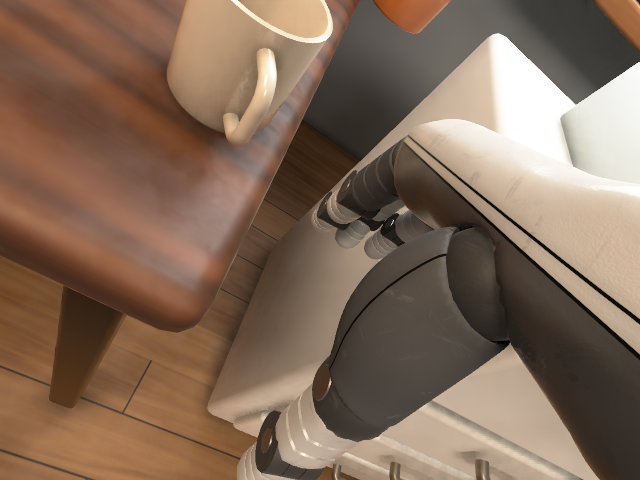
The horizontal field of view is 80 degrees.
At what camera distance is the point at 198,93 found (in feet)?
0.863

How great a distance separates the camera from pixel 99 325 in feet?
1.099

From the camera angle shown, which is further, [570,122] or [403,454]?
[403,454]

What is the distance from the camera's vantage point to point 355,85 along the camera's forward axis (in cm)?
141.1

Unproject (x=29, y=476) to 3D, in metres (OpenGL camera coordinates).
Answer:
(-0.523, -0.426, -0.692)

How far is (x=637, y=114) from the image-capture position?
447 millimetres

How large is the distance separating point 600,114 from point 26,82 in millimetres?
602

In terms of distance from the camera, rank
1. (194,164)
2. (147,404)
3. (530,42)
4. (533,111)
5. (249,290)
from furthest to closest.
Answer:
(530,42) → (249,290) → (147,404) → (533,111) → (194,164)

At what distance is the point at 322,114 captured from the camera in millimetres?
1535

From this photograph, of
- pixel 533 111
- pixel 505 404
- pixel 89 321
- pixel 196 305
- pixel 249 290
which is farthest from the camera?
pixel 249 290

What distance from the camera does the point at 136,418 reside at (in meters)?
0.817

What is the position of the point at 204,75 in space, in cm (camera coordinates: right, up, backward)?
(-7.5, 10.7, -25.1)

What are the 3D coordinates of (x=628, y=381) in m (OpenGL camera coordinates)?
(0.051, -0.024, -0.064)

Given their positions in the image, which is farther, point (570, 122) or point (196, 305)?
point (570, 122)

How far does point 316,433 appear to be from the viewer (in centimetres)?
13.8

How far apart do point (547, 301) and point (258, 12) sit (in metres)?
0.299

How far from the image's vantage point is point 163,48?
11.77 inches

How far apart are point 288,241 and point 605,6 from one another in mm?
901

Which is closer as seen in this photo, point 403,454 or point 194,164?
point 194,164

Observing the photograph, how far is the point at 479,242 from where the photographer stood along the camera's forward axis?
0.100 metres

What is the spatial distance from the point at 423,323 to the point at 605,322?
41 mm

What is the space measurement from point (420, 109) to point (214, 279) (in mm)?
596

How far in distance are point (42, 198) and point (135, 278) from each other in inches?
2.48
